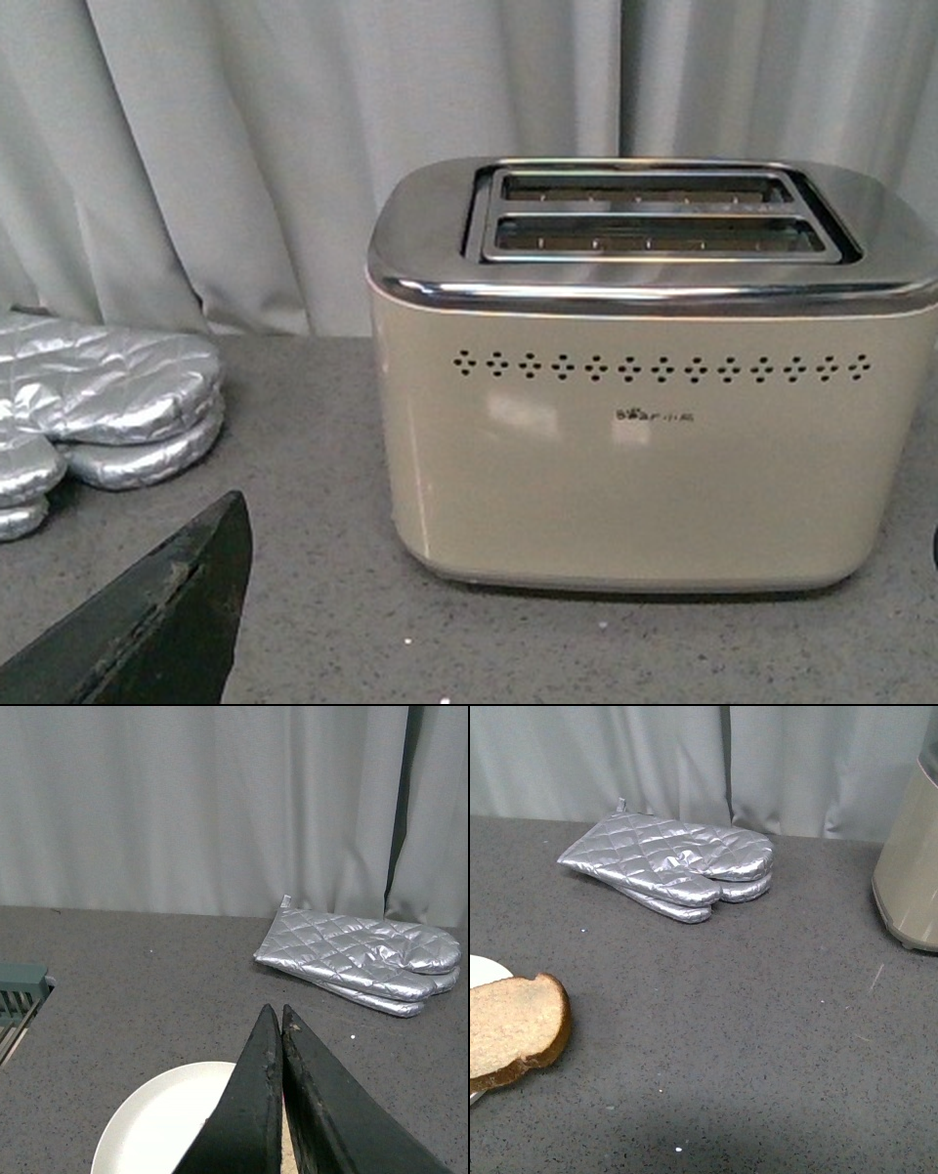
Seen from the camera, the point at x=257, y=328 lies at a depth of 63.9 cm.
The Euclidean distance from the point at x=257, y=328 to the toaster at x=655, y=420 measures 38.0 cm.
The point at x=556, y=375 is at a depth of 33.8 cm.
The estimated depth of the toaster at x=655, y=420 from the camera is 34.7 cm.
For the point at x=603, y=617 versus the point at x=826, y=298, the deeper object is the point at x=603, y=617.
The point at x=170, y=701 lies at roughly 8.3 cm from the camera.
